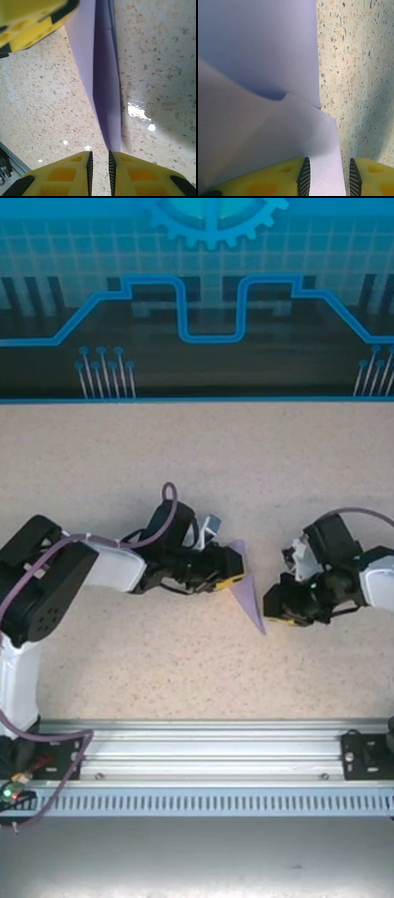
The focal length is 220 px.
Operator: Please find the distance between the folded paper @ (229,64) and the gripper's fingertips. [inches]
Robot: 2.3 inches
